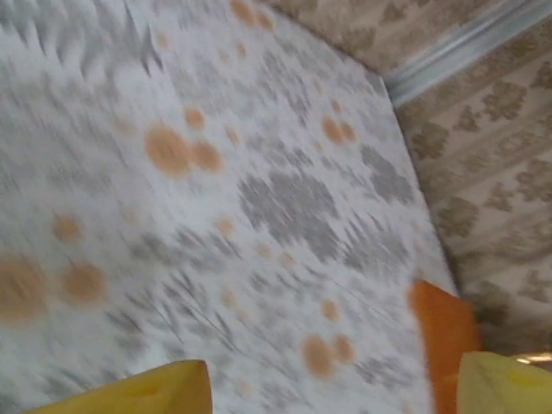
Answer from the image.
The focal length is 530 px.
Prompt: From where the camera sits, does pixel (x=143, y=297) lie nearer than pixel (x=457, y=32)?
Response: yes

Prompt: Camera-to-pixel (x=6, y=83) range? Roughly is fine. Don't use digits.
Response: fourteen inches

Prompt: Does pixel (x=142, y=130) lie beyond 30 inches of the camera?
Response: no

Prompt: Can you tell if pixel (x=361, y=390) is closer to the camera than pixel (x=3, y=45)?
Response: no

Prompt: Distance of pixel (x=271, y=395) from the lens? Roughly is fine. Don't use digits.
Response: sixteen inches

